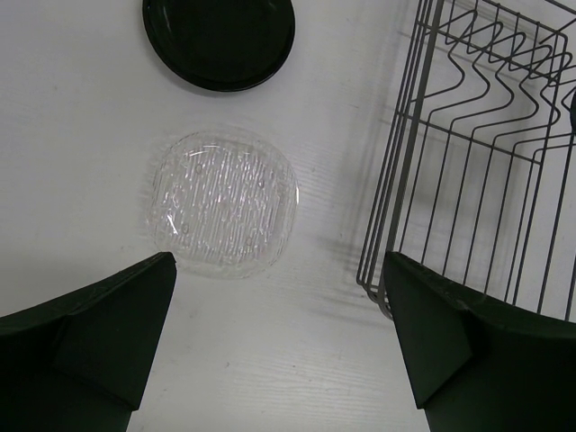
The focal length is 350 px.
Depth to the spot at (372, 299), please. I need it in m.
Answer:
0.378 metres
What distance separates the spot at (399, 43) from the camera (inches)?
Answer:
16.1 inches
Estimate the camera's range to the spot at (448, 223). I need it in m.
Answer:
0.418 metres
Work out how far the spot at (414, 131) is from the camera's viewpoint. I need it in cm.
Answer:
30.0 centimetres
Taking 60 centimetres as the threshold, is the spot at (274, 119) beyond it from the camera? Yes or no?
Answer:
no
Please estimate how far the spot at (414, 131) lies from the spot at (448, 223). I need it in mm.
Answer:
165 millimetres
